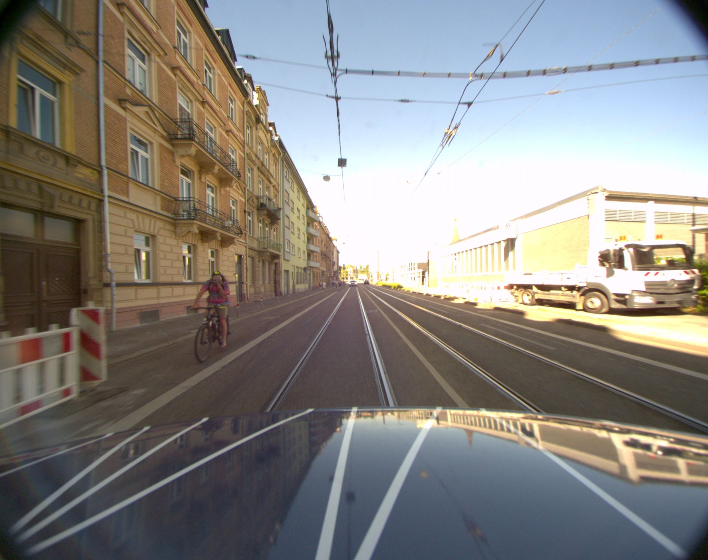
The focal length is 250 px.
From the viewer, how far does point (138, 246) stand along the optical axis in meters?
9.59

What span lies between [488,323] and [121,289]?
12.6 metres

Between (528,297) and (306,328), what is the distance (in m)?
11.3

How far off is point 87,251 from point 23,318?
2186 millimetres

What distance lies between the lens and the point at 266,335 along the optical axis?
7859 millimetres

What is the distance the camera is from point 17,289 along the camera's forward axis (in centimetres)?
589

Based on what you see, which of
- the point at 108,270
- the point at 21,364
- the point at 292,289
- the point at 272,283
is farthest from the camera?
the point at 292,289

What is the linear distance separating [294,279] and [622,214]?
29.2 m

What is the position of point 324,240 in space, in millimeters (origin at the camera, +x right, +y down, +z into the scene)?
(-7806, -10609, 62027)

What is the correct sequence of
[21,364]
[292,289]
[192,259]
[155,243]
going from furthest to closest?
1. [292,289]
2. [192,259]
3. [155,243]
4. [21,364]

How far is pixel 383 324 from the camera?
30.2ft

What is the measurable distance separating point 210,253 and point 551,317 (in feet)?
55.6

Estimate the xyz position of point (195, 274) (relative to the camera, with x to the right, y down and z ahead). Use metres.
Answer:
(-7.81, -0.39, 12.16)

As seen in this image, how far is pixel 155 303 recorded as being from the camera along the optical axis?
965cm

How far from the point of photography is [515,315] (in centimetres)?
1068

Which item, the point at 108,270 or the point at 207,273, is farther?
the point at 207,273

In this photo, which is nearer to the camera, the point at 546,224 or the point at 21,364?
the point at 21,364

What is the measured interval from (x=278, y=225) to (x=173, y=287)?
15776 millimetres

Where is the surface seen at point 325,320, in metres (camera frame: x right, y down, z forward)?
(-1.25, 1.58, 10.45)

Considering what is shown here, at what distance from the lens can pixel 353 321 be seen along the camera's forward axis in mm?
10144

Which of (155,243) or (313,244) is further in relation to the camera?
(313,244)

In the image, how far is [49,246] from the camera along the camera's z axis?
6510 mm

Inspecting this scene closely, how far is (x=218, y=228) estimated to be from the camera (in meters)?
14.1
